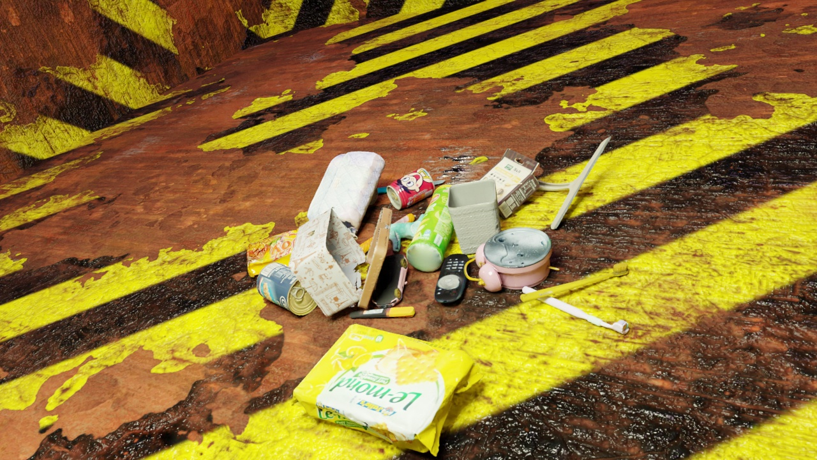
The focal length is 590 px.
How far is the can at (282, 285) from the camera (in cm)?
111.3
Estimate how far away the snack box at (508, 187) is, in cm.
122.7
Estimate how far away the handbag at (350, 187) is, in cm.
132.0
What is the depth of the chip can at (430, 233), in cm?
116.5
